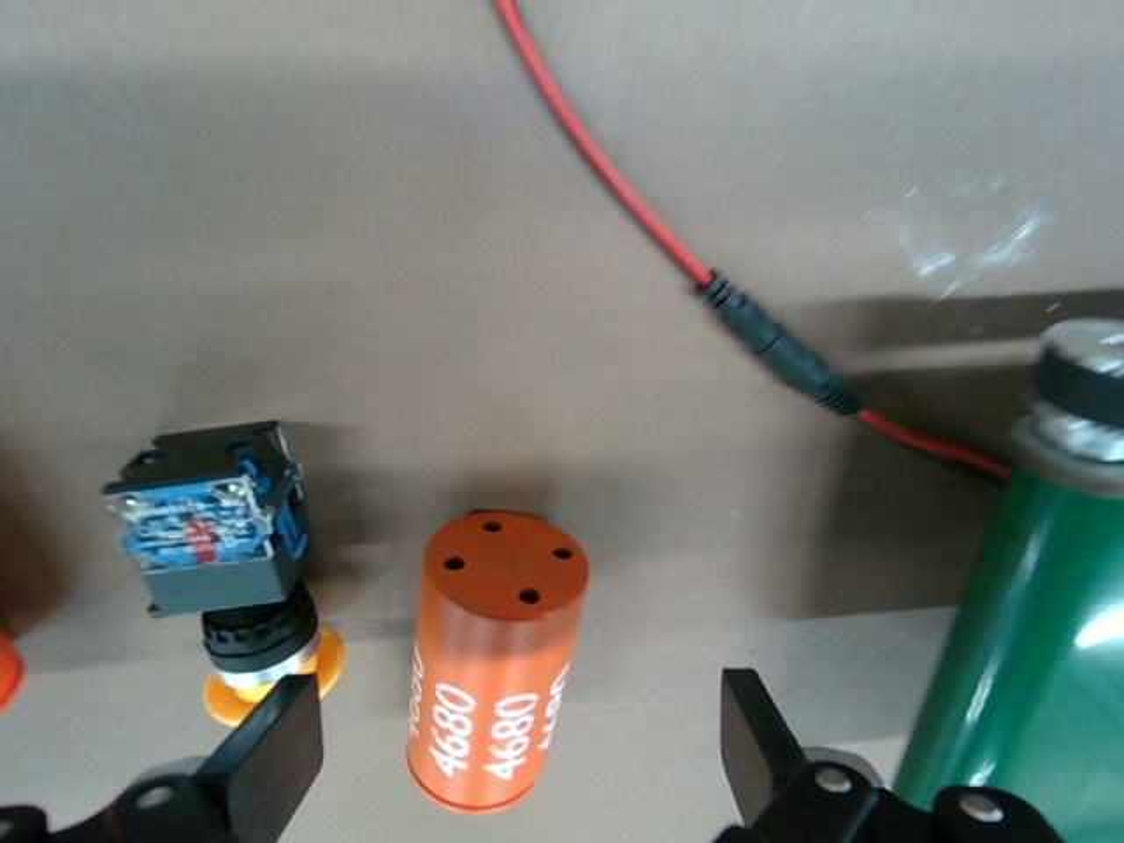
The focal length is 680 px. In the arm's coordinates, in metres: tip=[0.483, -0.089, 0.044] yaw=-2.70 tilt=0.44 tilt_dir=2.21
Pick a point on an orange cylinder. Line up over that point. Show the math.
Orange cylinder: at (499, 685)
Going straight down, the gripper lands at: (522, 651)
Offset right in the image: about -0.007 m
Offset up in the image: about -0.011 m
Image right, in the arm's axes = (cos(yaw), sin(yaw)) = (cos(-2.70), sin(-2.70)) = (-0.904, -0.427)
Image up, in the arm's axes = (-sin(yaw), cos(yaw)) = (0.427, -0.904)
Move = offset right * image right + offset up * image up = -0.007 * (-0.904, -0.427) + (-0.011) * (0.427, -0.904) = (0.002, 0.013) m
New position = tip + move = (0.483, -0.089) + (0.002, 0.013) = (0.485, -0.076) m
Distance to move = sqrt(0.002^2 + 0.013^2) = 0.013 m
Lined up already (within 0.02 m)? 0.013 < 0.02, so yes
